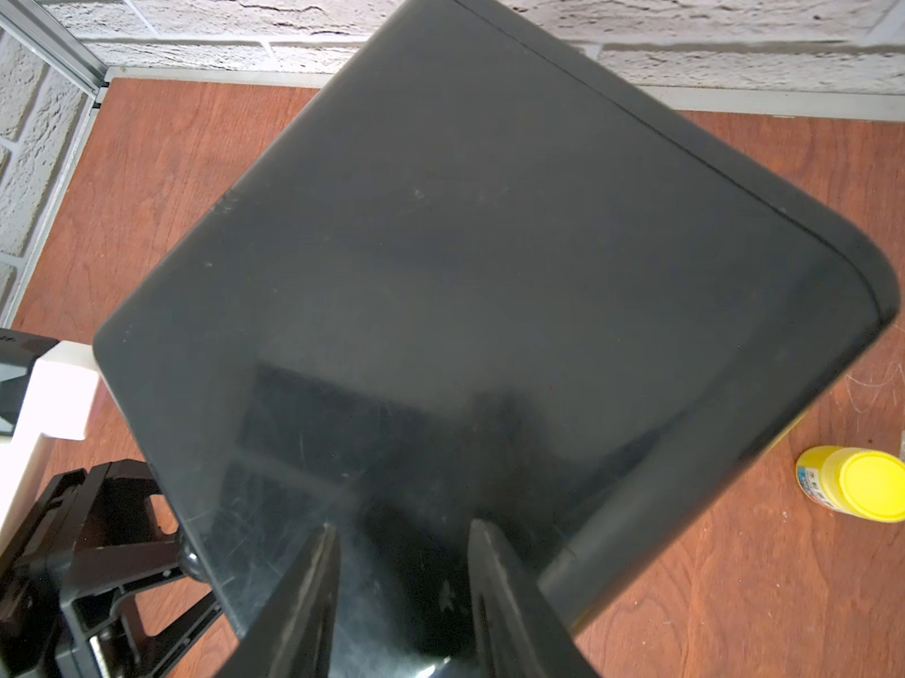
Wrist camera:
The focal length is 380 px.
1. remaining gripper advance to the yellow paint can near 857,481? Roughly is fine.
0.09 m
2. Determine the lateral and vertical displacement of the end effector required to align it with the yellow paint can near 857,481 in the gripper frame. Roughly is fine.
0.23 m to the right and 0.06 m down
